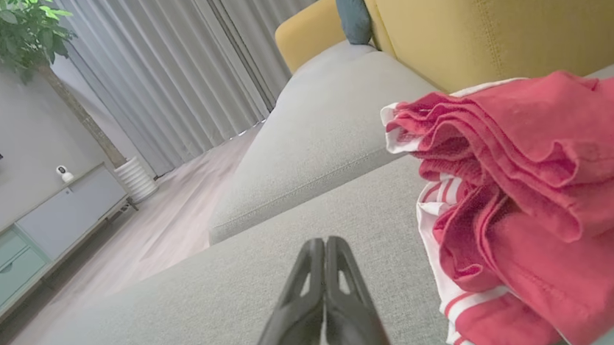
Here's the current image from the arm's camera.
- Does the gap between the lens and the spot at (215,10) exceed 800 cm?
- no
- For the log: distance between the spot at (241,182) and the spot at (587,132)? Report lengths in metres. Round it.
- 0.68 m
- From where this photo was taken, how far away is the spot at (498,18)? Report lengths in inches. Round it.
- 20 in
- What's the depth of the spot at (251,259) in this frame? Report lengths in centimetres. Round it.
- 40 cm
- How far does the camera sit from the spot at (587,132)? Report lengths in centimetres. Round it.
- 17 cm
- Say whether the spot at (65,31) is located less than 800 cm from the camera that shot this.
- yes
